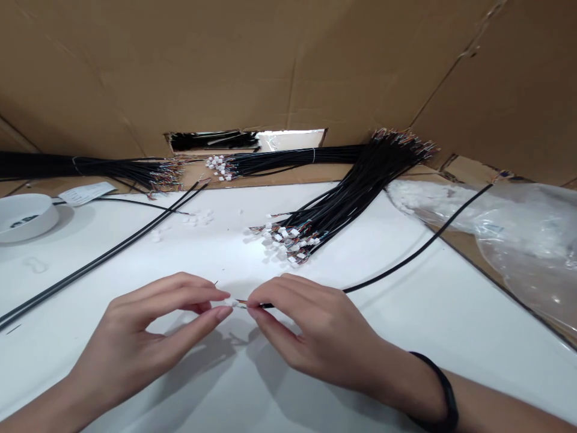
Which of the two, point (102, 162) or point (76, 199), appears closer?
point (76, 199)

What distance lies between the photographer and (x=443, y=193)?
0.44 m

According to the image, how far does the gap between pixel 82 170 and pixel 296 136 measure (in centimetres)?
60.4

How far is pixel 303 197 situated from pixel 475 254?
0.929ft

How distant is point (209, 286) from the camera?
162 mm

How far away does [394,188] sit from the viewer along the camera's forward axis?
440 mm

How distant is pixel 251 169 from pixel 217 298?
366mm

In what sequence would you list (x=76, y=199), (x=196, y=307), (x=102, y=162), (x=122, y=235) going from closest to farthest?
(x=196, y=307) < (x=122, y=235) < (x=76, y=199) < (x=102, y=162)

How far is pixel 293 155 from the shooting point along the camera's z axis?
0.47m

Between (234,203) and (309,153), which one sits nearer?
(234,203)

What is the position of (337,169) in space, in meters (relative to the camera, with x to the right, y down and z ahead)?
(0.117, -0.154, 0.495)

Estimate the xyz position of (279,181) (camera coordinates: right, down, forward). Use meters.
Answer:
(-0.021, -0.106, 0.433)

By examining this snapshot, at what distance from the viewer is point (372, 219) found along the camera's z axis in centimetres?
37.1

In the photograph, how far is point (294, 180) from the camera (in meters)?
0.44

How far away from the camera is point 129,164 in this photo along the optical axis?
36.0 cm

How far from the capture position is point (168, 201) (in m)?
0.34

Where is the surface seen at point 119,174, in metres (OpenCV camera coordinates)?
(-0.370, -0.123, 0.363)

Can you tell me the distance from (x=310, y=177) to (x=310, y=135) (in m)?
0.33

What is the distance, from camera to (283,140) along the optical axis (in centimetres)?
62.8

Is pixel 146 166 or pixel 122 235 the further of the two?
pixel 146 166

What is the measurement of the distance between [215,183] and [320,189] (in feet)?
0.76

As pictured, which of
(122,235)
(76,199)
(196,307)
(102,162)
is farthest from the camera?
(102,162)

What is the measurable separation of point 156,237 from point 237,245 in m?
0.13
